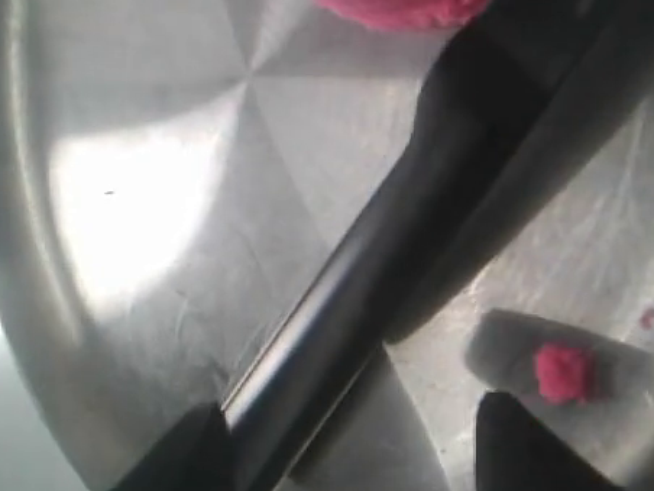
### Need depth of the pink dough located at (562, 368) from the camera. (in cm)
14.0 cm

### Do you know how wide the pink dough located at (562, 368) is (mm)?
11 mm

